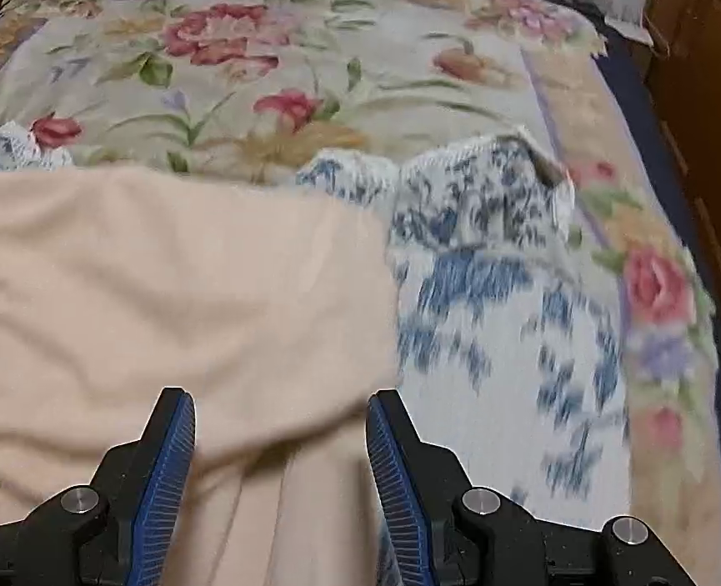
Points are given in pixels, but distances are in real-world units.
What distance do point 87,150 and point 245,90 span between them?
0.260 m

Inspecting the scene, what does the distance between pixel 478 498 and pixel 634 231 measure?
66.9 centimetres

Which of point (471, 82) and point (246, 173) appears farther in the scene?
point (471, 82)

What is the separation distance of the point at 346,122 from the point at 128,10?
651mm

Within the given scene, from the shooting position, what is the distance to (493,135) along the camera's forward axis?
0.705 meters

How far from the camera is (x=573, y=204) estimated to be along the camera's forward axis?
594 millimetres

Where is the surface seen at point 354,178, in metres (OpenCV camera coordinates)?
(-0.005, -0.126, 0.565)

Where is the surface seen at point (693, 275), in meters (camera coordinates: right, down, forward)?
(0.471, -0.019, 0.615)

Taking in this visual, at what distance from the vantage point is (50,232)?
180 millimetres

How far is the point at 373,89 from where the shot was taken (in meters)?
0.766

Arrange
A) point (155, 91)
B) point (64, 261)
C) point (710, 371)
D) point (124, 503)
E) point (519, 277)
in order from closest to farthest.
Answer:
point (124, 503), point (64, 261), point (519, 277), point (710, 371), point (155, 91)

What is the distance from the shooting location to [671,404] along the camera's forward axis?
1.647ft

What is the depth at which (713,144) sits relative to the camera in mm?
1172

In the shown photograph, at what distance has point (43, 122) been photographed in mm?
658

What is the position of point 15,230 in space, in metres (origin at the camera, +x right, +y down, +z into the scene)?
(-0.142, -0.025, 0.178)

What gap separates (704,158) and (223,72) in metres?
1.319

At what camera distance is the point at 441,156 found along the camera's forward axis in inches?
25.88

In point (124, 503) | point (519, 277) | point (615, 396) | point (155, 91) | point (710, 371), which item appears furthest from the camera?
point (155, 91)

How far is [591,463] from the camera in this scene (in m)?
0.190

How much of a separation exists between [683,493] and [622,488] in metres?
0.381

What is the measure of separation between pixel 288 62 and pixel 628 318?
64.9 centimetres

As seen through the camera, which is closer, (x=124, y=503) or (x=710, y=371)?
(x=124, y=503)
